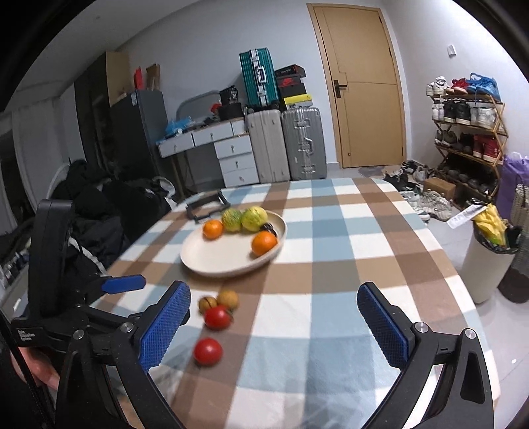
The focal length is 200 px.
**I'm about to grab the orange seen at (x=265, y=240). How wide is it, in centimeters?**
4.0 cm

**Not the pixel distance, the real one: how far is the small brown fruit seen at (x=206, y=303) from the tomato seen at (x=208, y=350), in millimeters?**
71 mm

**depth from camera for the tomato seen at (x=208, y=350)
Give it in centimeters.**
16.5 cm

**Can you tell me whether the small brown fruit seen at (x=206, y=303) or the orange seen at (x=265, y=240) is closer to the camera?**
the small brown fruit

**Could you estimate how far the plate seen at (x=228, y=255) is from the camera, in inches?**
13.5 in

